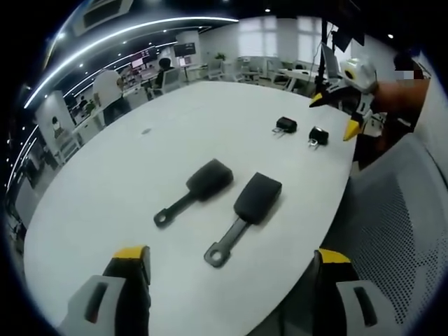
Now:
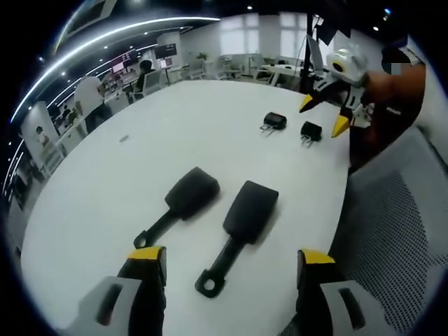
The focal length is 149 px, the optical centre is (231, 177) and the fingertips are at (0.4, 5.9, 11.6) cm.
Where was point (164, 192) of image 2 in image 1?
[184, 178]
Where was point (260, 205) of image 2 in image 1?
[266, 193]
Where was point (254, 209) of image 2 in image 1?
[260, 196]
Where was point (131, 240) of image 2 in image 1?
[151, 217]
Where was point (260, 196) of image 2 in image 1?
[266, 186]
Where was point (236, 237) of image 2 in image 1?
[243, 218]
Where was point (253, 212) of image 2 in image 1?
[259, 198]
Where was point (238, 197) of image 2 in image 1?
[248, 185]
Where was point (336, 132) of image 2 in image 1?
[348, 136]
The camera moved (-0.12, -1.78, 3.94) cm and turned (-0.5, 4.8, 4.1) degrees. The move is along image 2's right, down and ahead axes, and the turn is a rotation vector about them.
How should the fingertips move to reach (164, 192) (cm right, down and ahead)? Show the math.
Same point in image 1: (184, 178)
Lens distortion: too large to triangulate
Depth ≈ 22.9 cm
Right of the camera ≈ -11.1 cm
Down from the camera ≈ 2.4 cm
Offset = (right, down, depth) - fingertips = (-11.1, 2.4, 22.9) - (0.4, 5.9, 11.6) = (-11.5, -3.5, 11.3) cm
Would the fingertips close on that exact spot? no
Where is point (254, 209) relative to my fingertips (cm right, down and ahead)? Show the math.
Same point in image 1: (260, 196)
Lens distortion: too large to triangulate
Depth ≈ 17.5 cm
Right of the camera = (x - centre x) × depth / focal length = (254 - 231) × 17.5 / 149 = 2.7 cm
Down from the camera = (y - centre y) × depth / focal length = (209 - 177) × 17.5 / 149 = 3.8 cm
Offset = (right, down, depth) - fingertips = (2.7, 3.8, 17.5) - (0.4, 5.9, 11.6) = (2.3, -2.1, 5.9) cm
Would the fingertips close on that exact spot? no
